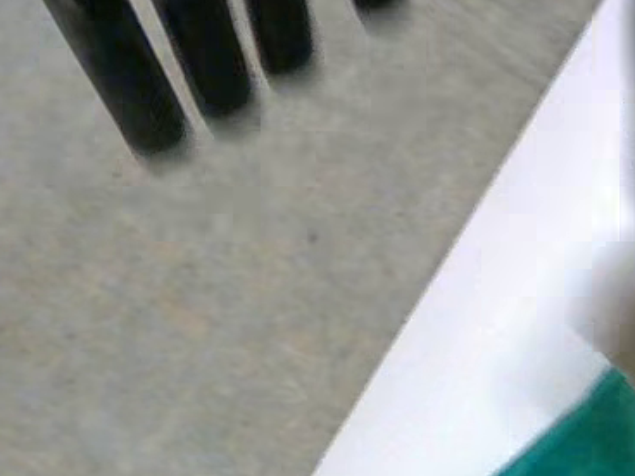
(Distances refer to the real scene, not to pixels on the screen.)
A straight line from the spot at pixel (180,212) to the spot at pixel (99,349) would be twelve centimetres long.
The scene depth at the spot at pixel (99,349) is fifty-four centimetres.
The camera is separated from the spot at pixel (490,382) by thirty-four centimetres.
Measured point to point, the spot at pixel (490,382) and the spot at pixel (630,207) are eleven centimetres apart.
